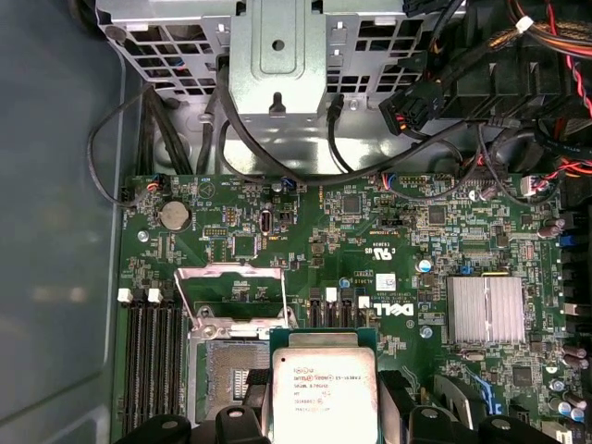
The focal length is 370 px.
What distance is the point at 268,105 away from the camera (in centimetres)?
17.9

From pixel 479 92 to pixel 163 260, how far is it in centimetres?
21.8

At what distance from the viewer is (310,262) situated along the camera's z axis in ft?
0.82

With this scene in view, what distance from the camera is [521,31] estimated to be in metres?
0.16

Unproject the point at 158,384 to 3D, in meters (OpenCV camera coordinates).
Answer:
(-0.092, 0.106, 0.245)

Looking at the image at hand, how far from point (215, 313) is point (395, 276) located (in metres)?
0.12

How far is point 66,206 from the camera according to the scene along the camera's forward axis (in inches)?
8.07

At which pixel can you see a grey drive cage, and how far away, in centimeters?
(277, 45), 18.4 centimeters

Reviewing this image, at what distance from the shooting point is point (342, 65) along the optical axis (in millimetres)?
232

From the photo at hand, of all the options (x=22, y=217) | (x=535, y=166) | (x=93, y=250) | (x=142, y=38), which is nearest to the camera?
(x=22, y=217)

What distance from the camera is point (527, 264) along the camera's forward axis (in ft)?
0.80

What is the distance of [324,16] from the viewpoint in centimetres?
18.4

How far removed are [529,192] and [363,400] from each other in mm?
191

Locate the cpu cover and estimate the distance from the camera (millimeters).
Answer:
(235, 294), 251 millimeters

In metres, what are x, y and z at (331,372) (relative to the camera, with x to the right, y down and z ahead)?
(0.014, 0.056, 0.142)

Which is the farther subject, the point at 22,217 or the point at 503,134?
the point at 503,134

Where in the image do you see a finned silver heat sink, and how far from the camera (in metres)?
(485, 308), 0.235 metres

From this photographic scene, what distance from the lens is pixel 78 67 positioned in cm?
21.2

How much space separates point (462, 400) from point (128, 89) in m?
0.29

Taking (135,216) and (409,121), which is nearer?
(409,121)
